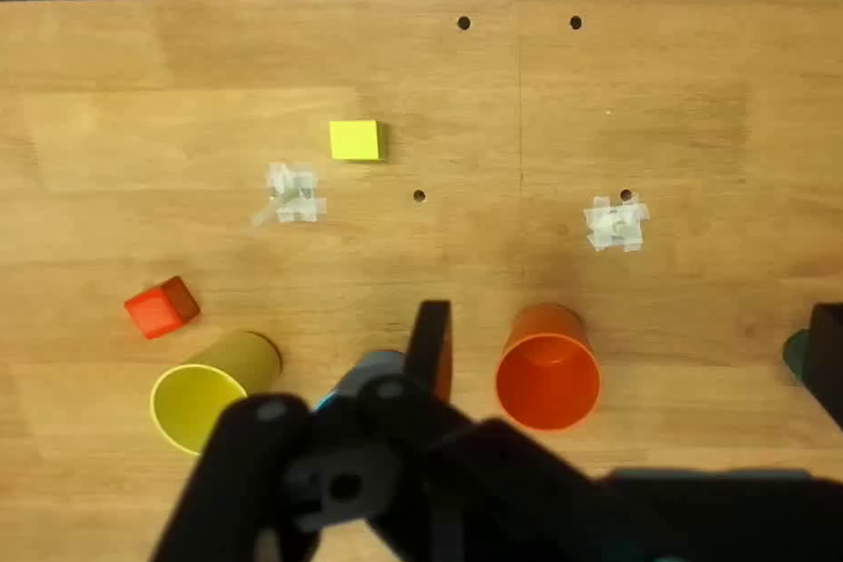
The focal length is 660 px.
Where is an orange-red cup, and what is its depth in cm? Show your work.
Location: (548, 379)
Endpoints: (504, 352), (600, 386)
Apparent size = √((600 − 504)² + (386 − 352)²) = 102 px
Real size ≈ 8.3 cm
Distance = focal length × real size / apparent size = 660 × 8.3 / 102 = 53.7 cm
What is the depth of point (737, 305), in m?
0.528
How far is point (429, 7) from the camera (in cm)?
47.8
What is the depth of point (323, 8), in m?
0.482
